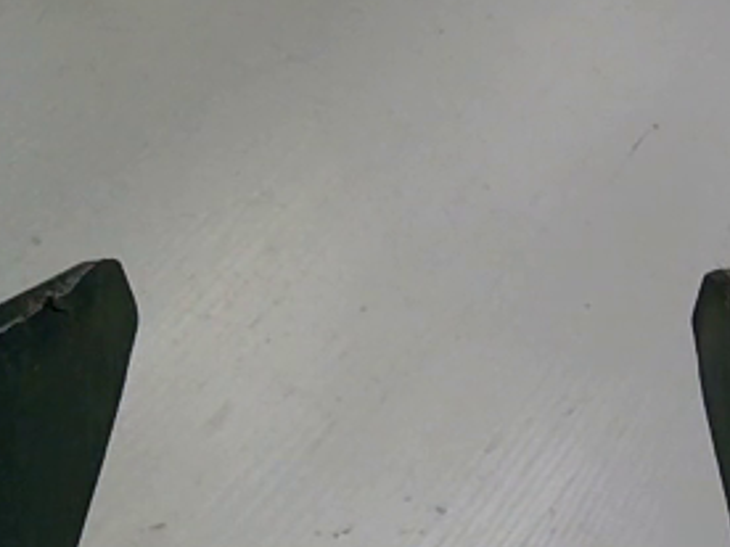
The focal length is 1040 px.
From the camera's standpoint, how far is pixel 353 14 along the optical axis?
15.93 inches

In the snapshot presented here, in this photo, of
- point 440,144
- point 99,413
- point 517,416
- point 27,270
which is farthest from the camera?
point 440,144

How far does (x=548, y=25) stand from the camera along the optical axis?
16.83 inches

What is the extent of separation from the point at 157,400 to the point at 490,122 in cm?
16.5

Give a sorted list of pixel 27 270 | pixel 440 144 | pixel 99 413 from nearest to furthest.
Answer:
pixel 99 413
pixel 27 270
pixel 440 144

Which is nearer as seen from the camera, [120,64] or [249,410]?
[249,410]

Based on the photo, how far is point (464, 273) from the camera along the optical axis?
380 millimetres

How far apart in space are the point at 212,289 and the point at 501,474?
0.12m

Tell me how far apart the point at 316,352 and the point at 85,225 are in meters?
0.09

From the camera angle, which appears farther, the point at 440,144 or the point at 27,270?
the point at 440,144

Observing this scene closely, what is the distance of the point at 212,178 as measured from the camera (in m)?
0.37

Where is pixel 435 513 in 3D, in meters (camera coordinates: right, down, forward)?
(0.024, 0.078, 0.348)

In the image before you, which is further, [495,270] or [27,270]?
[495,270]

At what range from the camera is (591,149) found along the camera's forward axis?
16.20 inches

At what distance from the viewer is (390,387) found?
0.36 meters

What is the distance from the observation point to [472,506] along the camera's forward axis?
1.155 ft

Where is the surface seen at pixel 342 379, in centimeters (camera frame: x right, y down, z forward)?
(-0.7, 3.5, 35.6)

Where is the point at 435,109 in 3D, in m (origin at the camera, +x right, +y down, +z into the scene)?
(0.028, -0.064, 0.400)

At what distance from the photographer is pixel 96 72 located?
370mm

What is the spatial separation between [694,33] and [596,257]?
0.13 meters

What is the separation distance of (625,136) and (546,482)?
0.15 metres

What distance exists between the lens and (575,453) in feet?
1.20

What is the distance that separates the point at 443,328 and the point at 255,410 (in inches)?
2.84
